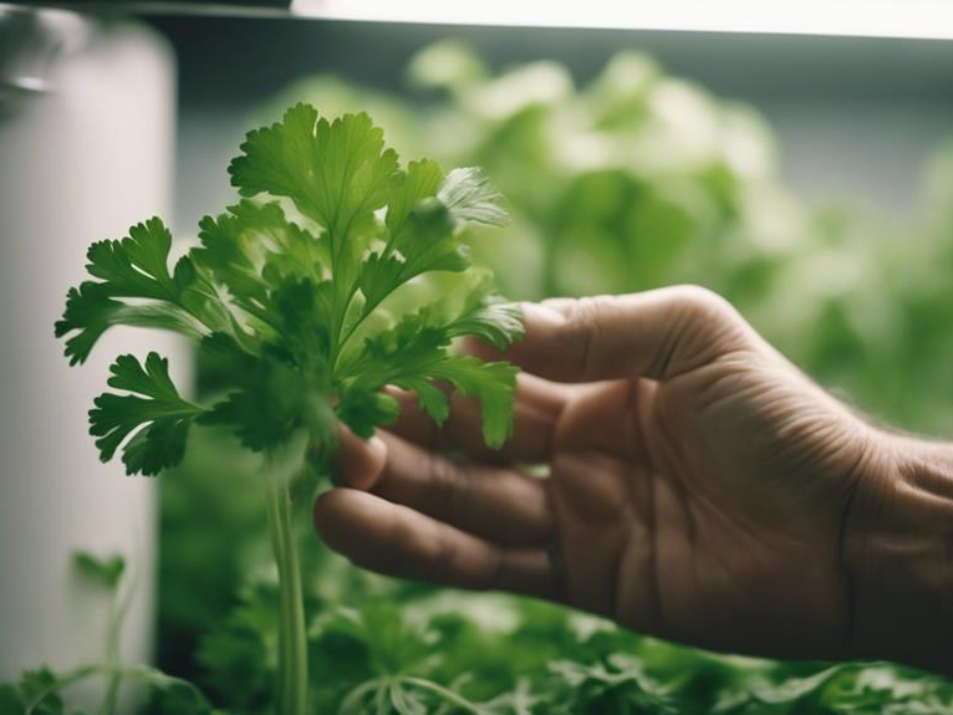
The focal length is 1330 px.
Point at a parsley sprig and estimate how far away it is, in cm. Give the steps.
Pixel: (300, 299)
Endpoints: (75, 363), (503, 220)
Size in pixels = √((503 − 75)² + (363 − 220)²) = 451 px
Actual size ≈ 12.5 cm
Distance = focal length × actual size / size in pixels = 1330 × 12.5 / 451 = 36.9 cm
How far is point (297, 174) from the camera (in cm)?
36.6
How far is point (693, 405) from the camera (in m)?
0.440
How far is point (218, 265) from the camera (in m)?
0.363
